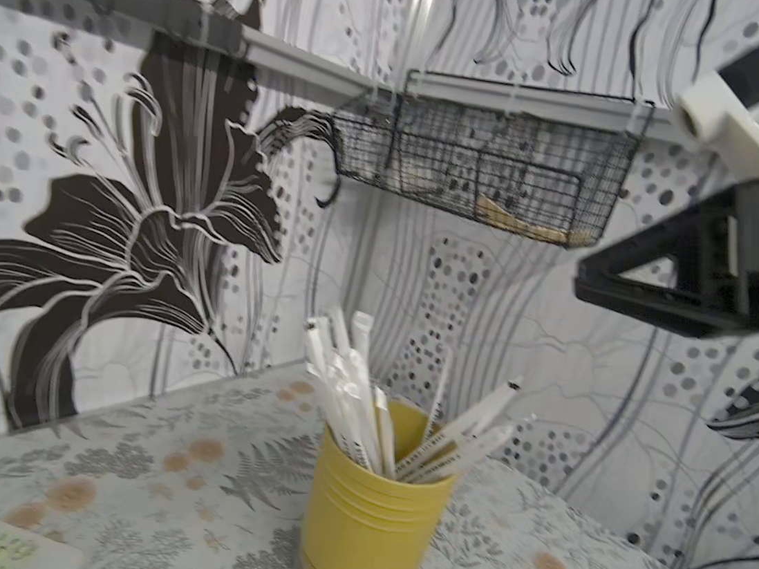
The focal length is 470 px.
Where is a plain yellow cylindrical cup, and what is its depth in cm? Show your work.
Pixel: (368, 526)
Endpoints: (306, 515), (422, 558)
Apparent size = √((422 − 306)² + (558 − 515)²) = 124 px
Actual size ≈ 9.7 cm
Distance from the camera = focal length × actual size ÷ apparent size = 470 × 9.7 ÷ 124 = 36.8 cm
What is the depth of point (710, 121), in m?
0.262
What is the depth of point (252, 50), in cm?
52.7
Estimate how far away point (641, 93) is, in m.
0.562
